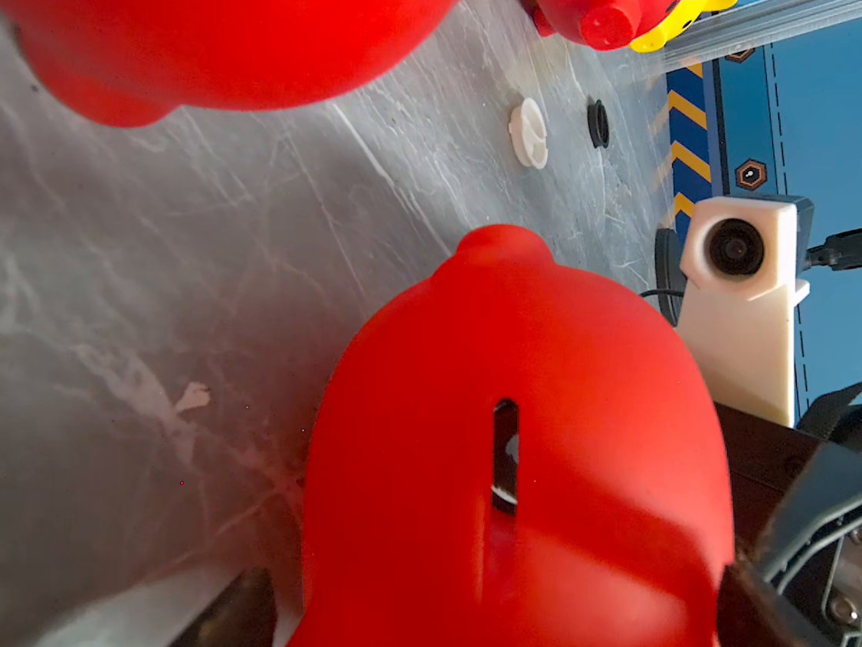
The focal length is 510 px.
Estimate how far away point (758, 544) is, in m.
0.121
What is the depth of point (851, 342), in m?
0.708
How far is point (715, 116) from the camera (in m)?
0.825
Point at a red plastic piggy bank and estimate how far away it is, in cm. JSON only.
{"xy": [519, 546], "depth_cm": 8.3}
